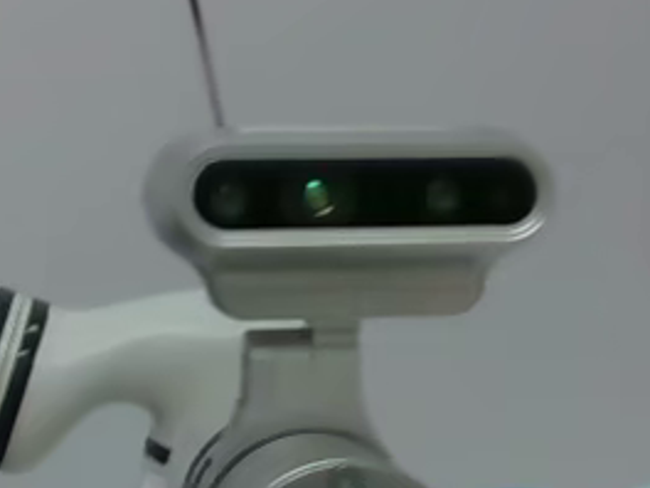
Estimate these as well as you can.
[request] How far off is the point at column 43, row 284 from whoever took this picture? Tell me briefly.
[reply] Estimated at 30.9 inches.
[request] How far is the point at column 417, row 407 from me, looking through this camera? Tell me briefly.
[reply] It's 32.3 inches away.
[request] Which of the point at column 1, row 415 and the point at column 552, row 67 is at the greater distance from the camera? Tell me briefly.
[reply] The point at column 552, row 67.
[request] Guess how far the point at column 587, row 8 is from the lens. Tell me briefly.
[reply] Estimated at 32.4 inches.
[request] More than 64 inches between the camera and the point at column 641, row 85? Return a boolean.
[reply] False
[request] Quick sanity check: the point at column 417, row 16 more than 20 inches out from the camera? Return a boolean.
[reply] True
